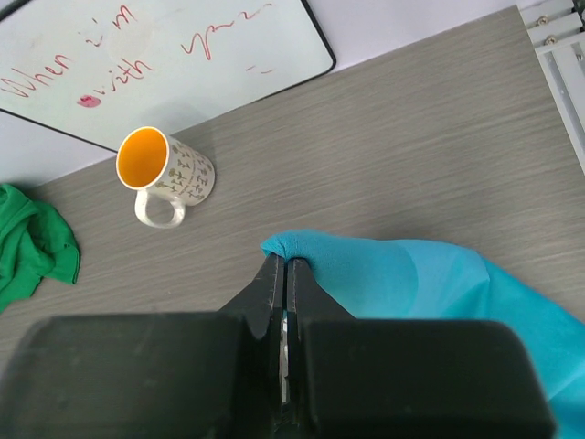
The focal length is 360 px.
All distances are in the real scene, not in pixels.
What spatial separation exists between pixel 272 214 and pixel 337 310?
0.44 meters

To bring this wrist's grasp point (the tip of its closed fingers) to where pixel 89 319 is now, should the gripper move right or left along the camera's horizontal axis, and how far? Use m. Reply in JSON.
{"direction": "left", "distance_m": 0.018}

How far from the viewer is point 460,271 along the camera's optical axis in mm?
377

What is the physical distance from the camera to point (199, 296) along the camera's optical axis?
1.783 ft

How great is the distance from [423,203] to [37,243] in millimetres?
652

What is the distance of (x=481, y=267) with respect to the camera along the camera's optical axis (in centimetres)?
39.3

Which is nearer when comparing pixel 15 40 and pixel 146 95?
pixel 15 40

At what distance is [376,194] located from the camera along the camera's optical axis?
48.1 centimetres

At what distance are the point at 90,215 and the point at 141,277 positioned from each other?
0.17 m

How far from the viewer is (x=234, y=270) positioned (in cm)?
53.2

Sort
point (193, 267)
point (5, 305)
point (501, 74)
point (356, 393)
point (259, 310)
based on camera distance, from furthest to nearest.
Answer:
point (5, 305) > point (193, 267) > point (501, 74) > point (259, 310) > point (356, 393)

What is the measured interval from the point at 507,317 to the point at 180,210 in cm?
44.6

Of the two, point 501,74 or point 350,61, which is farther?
point 350,61

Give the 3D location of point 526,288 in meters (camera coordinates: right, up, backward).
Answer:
(0.257, -0.076, -0.390)

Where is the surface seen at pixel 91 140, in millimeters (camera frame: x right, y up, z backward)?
(-332, 129, -583)

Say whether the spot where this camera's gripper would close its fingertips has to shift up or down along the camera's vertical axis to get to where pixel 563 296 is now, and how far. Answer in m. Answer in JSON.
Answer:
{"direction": "down", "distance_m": 0.068}

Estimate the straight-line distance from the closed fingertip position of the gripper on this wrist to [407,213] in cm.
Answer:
34.9

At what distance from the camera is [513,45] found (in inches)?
17.88

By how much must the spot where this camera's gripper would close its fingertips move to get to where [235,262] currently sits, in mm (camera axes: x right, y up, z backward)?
(-84, -47, -384)

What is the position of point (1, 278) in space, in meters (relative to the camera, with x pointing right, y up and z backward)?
(-0.534, -0.108, -0.646)

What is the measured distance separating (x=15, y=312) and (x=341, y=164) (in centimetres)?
66.3

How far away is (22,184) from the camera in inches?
27.10

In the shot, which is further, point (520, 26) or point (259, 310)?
point (520, 26)

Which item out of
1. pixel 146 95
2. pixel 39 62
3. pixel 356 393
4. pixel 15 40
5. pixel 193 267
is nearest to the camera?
pixel 356 393

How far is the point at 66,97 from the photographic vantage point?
0.47 meters

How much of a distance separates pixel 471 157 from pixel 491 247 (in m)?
0.11

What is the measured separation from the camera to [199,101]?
540 mm
